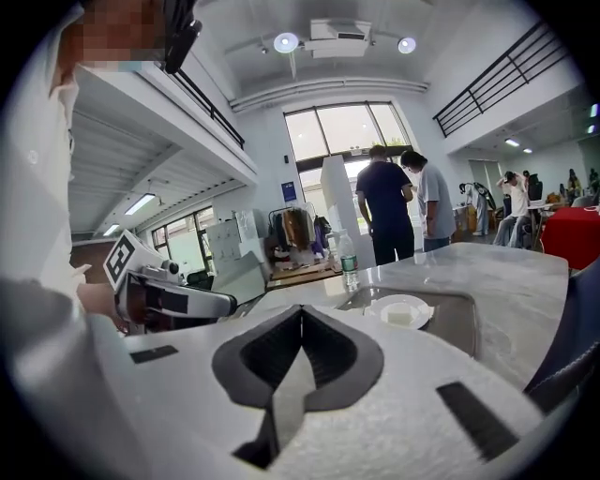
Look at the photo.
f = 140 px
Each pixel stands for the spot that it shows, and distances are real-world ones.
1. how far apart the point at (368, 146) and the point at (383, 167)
Approx. 3.15 m.
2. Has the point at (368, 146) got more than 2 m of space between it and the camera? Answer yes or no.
Yes.
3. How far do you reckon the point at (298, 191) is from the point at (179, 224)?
Approx. 4.10 m.
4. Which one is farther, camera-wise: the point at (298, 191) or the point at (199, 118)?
The point at (298, 191).
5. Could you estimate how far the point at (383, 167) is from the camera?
Approx. 1.07 m.
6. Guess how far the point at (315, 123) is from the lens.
Approx. 3.42 m.
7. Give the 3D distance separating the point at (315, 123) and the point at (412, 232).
Approx. 4.00 m.
